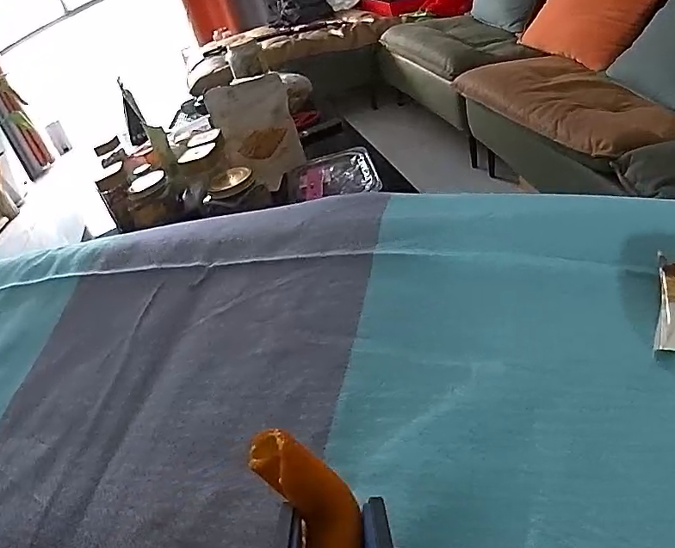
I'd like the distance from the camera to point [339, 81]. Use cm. Looks like 218.2 cm.
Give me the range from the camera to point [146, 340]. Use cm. Approximately 22.6 cm.
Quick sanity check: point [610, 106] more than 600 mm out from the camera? yep
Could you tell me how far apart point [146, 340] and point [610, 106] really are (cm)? About 121.6 cm.
